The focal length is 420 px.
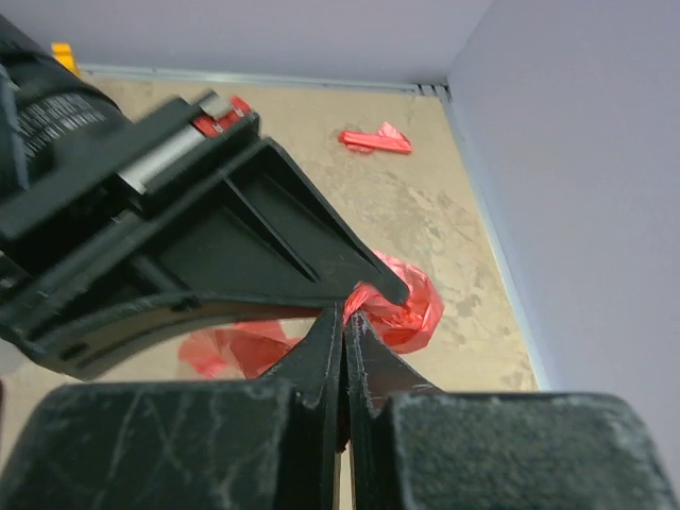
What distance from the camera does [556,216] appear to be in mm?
606

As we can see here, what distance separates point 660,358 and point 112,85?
0.804m

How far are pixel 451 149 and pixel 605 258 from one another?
32.0 cm

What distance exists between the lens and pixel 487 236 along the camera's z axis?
2.263 feet

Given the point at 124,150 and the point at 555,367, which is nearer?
the point at 124,150

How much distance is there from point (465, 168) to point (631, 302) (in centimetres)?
34.1

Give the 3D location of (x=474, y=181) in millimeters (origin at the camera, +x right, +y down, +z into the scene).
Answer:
(220, -140, 729)

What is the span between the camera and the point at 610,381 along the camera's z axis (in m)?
0.545

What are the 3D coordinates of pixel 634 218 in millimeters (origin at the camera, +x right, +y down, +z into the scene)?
(346, -52, 499)

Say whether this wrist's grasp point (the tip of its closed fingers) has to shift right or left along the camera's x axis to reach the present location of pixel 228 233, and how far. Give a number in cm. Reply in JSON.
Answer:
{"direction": "left", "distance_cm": 4.1}

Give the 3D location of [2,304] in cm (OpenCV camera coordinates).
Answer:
(-9.4, 1.2, 11.2)

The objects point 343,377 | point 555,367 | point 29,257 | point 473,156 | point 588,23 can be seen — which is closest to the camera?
point 343,377

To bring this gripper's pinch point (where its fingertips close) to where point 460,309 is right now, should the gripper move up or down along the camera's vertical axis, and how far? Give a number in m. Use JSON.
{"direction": "down", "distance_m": 0.054}

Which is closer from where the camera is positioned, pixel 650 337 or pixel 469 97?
pixel 650 337

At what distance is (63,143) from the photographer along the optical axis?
12.9 centimetres

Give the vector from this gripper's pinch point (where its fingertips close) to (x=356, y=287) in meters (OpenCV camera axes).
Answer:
(0.004, -0.008, 0.004)

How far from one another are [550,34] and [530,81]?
65 mm

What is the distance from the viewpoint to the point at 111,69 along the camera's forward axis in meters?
0.620

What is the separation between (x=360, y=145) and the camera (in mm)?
674

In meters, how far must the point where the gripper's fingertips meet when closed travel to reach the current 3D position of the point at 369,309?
0.009

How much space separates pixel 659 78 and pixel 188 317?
561mm

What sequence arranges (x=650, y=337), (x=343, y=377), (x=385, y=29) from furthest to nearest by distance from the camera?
1. (x=385, y=29)
2. (x=650, y=337)
3. (x=343, y=377)

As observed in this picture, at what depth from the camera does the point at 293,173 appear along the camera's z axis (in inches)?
6.03

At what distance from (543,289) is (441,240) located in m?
0.172

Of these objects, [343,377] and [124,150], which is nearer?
[343,377]

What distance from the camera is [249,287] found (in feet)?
0.474

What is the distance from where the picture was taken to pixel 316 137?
0.664 meters
